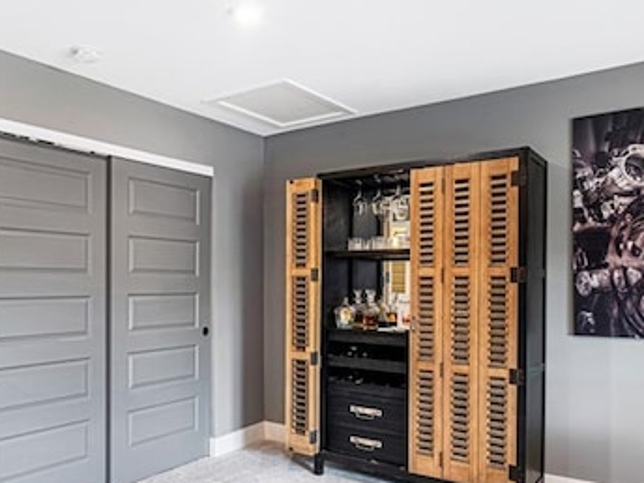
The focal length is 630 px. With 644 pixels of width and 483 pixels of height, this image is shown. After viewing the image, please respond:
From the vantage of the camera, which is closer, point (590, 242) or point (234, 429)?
point (590, 242)

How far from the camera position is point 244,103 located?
4.12 m

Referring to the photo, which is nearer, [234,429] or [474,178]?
[474,178]

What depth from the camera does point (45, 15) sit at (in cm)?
268

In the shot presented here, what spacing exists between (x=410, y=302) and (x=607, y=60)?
1.63 meters

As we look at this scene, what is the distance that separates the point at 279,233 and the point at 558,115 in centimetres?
206

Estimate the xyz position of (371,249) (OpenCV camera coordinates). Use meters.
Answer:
(0.30, 0.06, 4.08)

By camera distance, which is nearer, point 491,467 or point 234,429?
point 491,467

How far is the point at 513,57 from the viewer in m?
3.50

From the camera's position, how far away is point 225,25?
2877 millimetres

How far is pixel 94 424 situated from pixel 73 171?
1.46 meters

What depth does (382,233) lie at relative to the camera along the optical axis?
448cm

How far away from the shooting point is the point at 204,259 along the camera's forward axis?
4.35 m

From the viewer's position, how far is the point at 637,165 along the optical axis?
3653mm

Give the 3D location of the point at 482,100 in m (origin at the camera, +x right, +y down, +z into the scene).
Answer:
(0.97, -0.87, 4.15)

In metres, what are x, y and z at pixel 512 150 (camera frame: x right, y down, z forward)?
(0.97, -0.47, 3.50)

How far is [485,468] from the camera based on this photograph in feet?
11.4

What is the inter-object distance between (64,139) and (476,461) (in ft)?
9.43

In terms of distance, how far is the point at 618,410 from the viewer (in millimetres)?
3645

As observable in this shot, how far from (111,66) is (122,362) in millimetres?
1718

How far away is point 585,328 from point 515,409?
67cm
